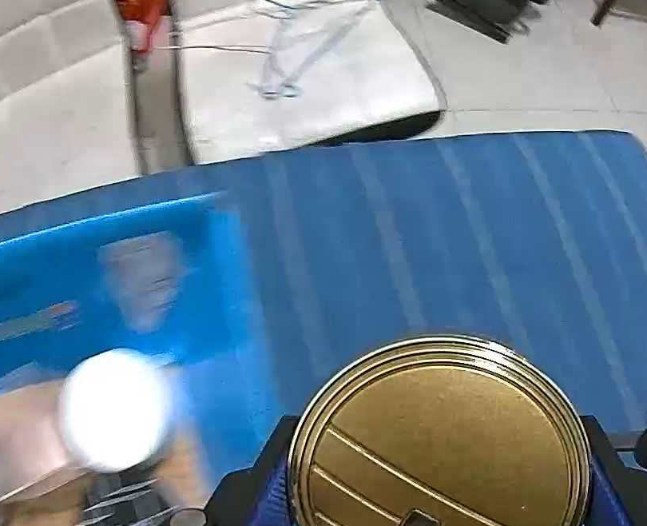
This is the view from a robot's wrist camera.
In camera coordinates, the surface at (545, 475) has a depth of 3.3 in.
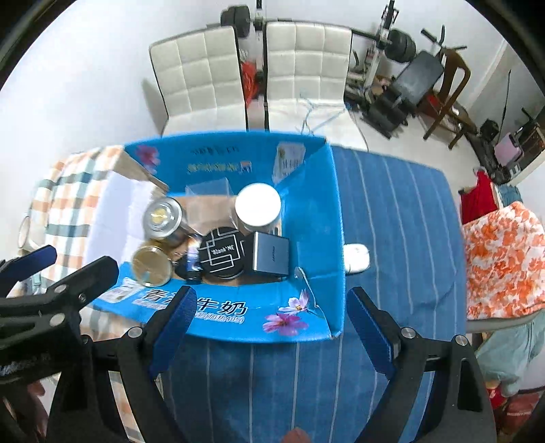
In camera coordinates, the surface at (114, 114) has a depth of 25.5 in.
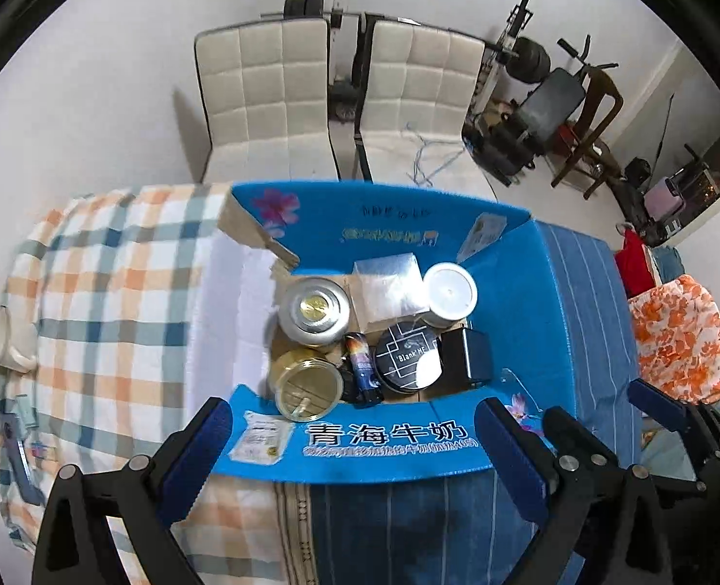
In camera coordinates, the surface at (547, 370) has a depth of 10.0 in.
